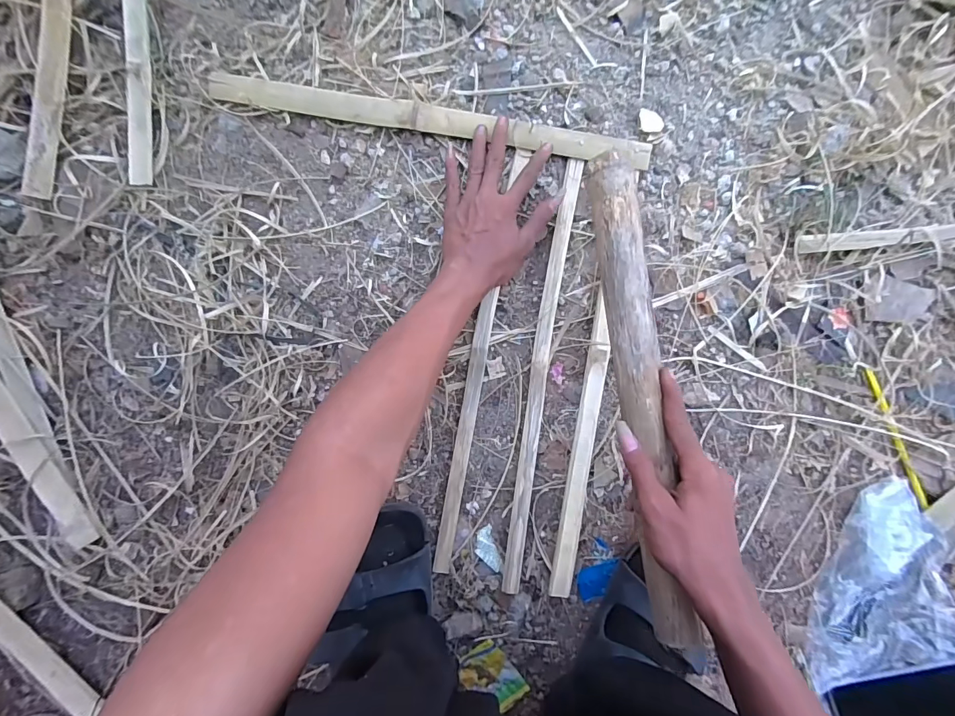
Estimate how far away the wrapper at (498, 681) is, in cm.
46.4
